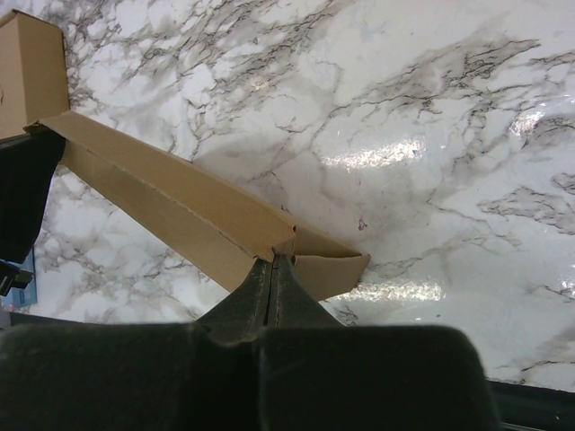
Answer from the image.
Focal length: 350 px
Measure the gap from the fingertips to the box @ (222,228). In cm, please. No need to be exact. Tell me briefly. Estimated at 3 cm.
